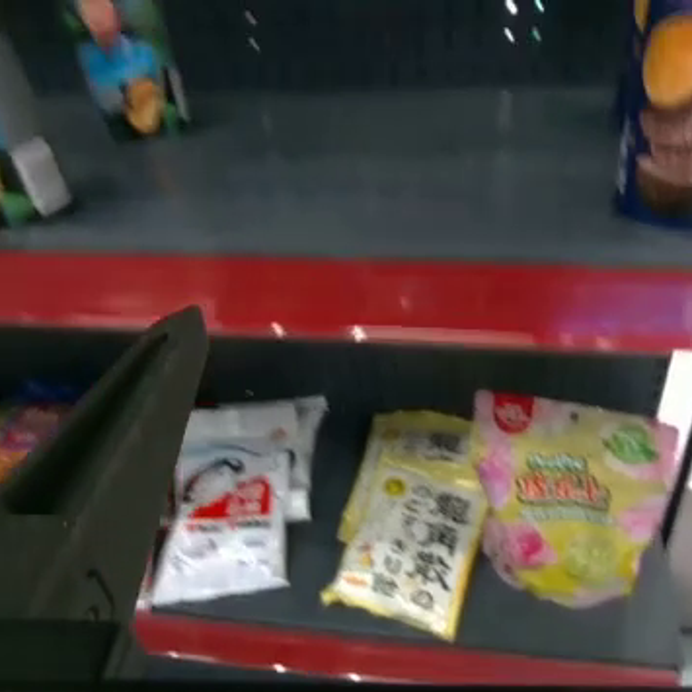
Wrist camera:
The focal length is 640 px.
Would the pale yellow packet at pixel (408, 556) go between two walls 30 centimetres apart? yes
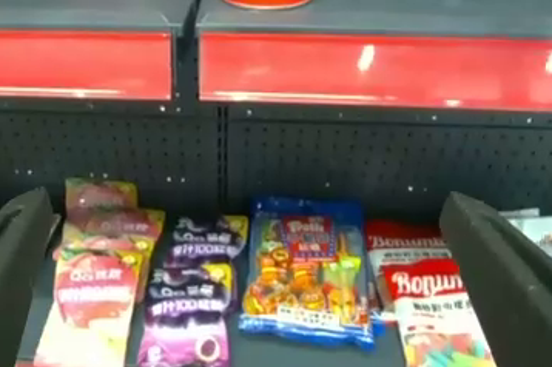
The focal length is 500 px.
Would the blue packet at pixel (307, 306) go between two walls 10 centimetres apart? no
